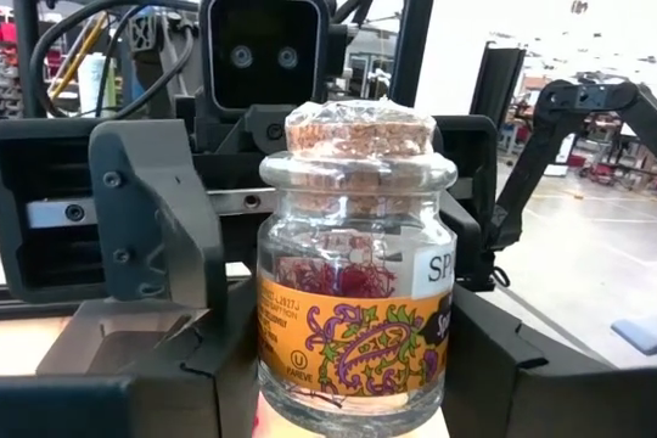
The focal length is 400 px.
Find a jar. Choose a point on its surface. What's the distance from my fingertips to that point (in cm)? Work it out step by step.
Where the fingertips would meet: pixel (340, 291), depth ≈ 11.0 cm
Jar: pixel (355, 256), depth ≈ 7.1 cm
Forward = object depth − fingertip depth = 7.1 − 11.0 = -3.9 cm
Right of the fingertips ≈ -0.1 cm
Down from the fingertips ≈ -1.3 cm
Straight-line distance = √(forward² + right² + down²) = √((-3.9)² + (-0.1)² + (-1.3)²) = 4.1 cm
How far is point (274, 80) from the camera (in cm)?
16.4
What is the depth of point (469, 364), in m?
0.073
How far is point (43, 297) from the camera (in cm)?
13.4
